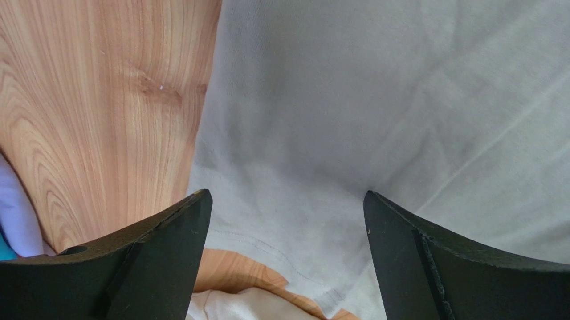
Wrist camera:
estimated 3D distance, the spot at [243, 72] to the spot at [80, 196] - 20.8 centimeters
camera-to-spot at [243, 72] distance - 13.3 centimeters
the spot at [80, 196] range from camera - 24.7 centimeters
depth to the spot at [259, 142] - 15.6 centimeters
